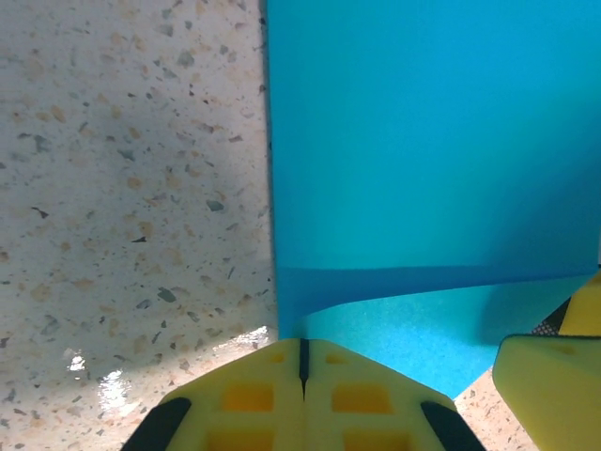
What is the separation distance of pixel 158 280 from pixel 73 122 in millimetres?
41

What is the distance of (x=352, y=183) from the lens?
0.100 meters

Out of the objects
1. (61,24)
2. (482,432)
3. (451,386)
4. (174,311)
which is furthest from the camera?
(482,432)

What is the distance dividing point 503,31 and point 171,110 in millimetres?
94

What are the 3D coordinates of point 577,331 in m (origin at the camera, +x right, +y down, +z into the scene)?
(0.092, 0.035, 0.119)

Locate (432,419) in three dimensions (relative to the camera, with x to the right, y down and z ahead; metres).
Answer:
(0.021, 0.031, 0.059)

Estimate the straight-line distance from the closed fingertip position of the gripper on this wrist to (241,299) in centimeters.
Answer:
2.4

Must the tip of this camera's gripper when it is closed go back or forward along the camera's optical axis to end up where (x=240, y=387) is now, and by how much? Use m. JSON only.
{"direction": "back", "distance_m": 0.022}

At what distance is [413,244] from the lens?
109 mm

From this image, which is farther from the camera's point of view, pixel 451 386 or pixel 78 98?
pixel 451 386

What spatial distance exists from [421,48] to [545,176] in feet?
0.196

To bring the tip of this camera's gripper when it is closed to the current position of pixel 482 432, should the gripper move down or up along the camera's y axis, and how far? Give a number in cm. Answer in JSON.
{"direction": "down", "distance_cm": 5.2}

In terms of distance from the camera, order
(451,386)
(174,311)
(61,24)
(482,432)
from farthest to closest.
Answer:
(482,432), (451,386), (174,311), (61,24)

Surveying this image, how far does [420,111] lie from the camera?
0.101 metres

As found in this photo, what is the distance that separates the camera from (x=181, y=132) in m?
0.088

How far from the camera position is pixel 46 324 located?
8.7 centimetres

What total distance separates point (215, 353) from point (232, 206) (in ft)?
0.139

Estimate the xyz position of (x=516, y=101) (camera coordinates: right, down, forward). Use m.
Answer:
(0.065, -0.037, 0.109)

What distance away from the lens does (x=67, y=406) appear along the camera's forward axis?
9.3 centimetres

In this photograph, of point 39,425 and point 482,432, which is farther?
point 482,432

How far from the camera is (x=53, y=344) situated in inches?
3.48

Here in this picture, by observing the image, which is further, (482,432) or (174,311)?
(482,432)

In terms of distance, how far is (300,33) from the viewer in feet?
0.295

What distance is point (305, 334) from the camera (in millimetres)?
106

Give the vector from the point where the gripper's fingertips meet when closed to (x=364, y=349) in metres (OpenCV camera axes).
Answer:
(0.018, 0.003, 0.017)

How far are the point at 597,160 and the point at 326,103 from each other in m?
0.103

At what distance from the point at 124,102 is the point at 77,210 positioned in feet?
0.089
